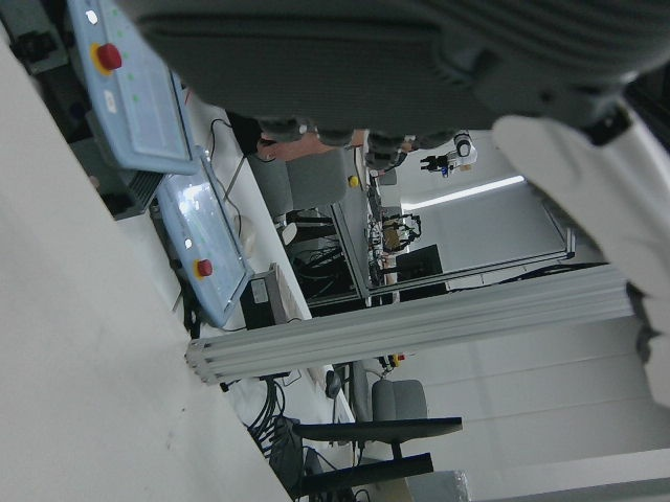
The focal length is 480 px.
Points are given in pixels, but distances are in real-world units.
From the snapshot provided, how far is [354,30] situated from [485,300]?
0.557m

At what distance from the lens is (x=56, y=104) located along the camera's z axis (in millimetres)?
606

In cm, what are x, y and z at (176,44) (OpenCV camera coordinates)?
(-2.9, -3.7, 8.7)

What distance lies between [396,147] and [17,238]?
1.343 ft

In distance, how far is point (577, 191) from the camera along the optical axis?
13.8cm

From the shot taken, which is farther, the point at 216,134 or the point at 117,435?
the point at 216,134

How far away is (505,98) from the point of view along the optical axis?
88 millimetres

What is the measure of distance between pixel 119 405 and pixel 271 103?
522 millimetres

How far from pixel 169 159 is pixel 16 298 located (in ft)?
1.029

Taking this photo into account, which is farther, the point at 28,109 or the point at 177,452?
the point at 177,452

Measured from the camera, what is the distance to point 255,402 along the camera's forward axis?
1036 mm

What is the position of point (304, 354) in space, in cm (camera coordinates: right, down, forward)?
(-4.4, 14.2, 65.5)

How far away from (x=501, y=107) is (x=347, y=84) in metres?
0.029

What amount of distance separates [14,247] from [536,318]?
561mm

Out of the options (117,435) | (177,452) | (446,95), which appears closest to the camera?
(446,95)

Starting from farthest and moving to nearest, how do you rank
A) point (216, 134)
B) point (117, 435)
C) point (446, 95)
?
point (216, 134) > point (117, 435) > point (446, 95)

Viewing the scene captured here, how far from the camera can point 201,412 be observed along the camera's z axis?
68.6 cm

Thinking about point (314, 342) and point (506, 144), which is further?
point (314, 342)

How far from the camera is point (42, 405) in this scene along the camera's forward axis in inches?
16.92

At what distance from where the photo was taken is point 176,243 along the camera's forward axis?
79.5cm

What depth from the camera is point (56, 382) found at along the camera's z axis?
45.0 cm

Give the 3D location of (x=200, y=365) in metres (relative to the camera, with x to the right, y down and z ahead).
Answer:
(-0.192, 0.165, 0.682)

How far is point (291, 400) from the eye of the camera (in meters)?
1.250
